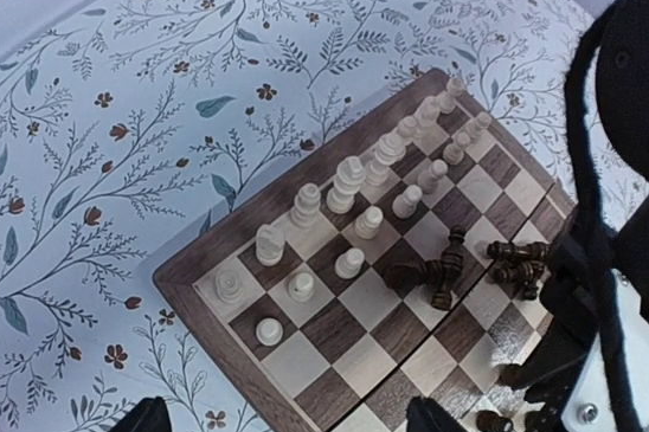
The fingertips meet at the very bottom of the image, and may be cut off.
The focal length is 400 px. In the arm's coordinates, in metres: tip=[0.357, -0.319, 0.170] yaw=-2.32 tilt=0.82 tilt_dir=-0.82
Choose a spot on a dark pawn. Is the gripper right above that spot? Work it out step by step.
Dark pawn: at (488, 423)
Going straight down, the gripper lands at: (271, 390)
Error right in the image ≈ 0.135 m
Error up in the image ≈ -0.031 m
Image right, in the arm's axes = (cos(yaw), sin(yaw)) = (cos(-2.32), sin(-2.32)) = (-0.681, -0.732)
Image up, in the arm's axes = (-sin(yaw), cos(yaw)) = (0.732, -0.681)
Move = error right · image right + error up · image up = 0.135 · (-0.681, -0.732) + (-0.031) · (0.732, -0.681) = (-0.115, -0.078) m
Goal = tip + move = (0.357, -0.319) + (-0.115, -0.078) = (0.242, -0.397) m
Length of the move = √((-0.115)² + (-0.078)²) = 0.139 m
Lined up (within 0.02 m)? 0.139 ≥ 0.02, so no
